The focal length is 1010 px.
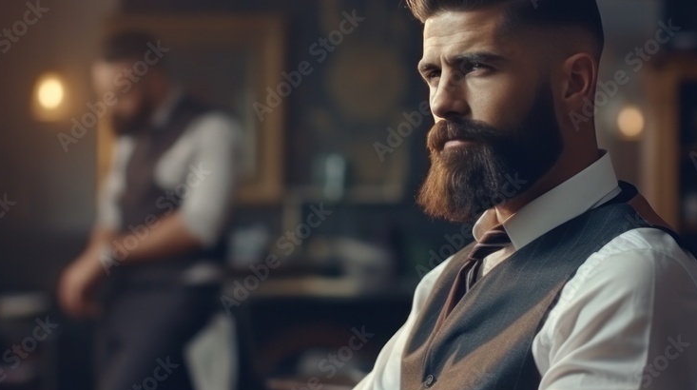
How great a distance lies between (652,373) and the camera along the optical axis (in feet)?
3.86

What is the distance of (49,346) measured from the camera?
5528mm

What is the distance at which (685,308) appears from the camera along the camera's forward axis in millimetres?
1238

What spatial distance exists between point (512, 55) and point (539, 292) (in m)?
0.34

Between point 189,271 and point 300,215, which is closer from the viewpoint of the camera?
point 189,271

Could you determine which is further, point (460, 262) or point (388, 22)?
point (388, 22)

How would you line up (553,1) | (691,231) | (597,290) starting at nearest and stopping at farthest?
1. (597,290)
2. (553,1)
3. (691,231)

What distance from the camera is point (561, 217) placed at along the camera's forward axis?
143 cm

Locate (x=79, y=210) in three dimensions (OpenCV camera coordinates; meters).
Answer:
(-1.61, 0.09, 6.09)

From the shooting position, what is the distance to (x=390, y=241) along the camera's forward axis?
5.81 m

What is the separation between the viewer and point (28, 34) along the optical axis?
6.09 m

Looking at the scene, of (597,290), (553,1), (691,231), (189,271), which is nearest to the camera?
(597,290)

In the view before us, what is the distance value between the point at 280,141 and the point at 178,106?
226cm

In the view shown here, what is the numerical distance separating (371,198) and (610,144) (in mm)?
1496

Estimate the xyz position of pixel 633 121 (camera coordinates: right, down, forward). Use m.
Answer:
(1.71, -0.44, 6.06)

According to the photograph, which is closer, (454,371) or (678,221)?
(454,371)

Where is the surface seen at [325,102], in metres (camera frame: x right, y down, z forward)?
(-0.14, -0.56, 6.13)

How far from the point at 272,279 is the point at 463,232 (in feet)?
3.58

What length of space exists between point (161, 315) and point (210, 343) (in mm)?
583

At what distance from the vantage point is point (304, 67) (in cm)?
612

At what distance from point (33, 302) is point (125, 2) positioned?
187 cm

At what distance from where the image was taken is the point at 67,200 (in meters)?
6.08

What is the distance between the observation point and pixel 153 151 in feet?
12.6
